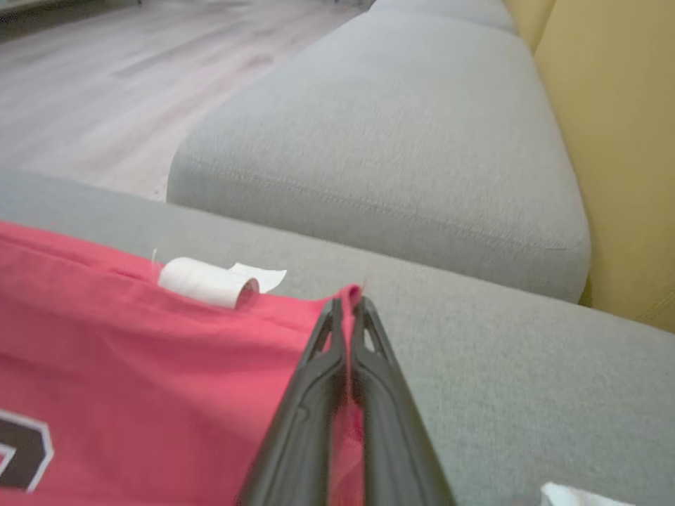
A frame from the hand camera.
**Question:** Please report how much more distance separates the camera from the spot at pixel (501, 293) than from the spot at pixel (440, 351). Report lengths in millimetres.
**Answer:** Roughly 69 millimeters.

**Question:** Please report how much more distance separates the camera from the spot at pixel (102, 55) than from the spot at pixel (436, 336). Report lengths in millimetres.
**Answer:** Roughly 1435 millimeters.

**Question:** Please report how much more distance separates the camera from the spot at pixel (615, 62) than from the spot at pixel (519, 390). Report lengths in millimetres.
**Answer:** Roughly 366 millimeters.

